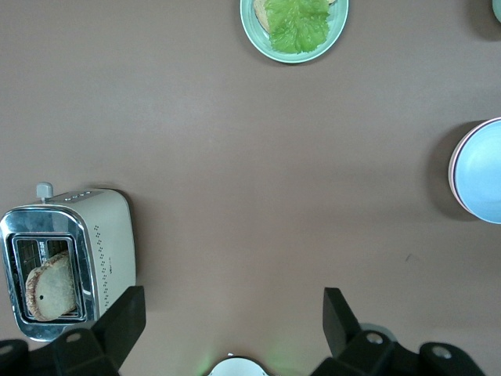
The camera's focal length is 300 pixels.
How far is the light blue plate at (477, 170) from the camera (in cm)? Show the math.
True span ≈ 17.0 cm
Edge pixels: (477, 127), (477, 216)
Span in pixels = 216 - 127 = 89 px
Distance from the camera = focal length · true span / span in pixels = 300 · 17.0 / 89 = 57.3 cm
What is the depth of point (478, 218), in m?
0.63
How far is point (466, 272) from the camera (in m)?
0.65
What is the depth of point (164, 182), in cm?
64.5
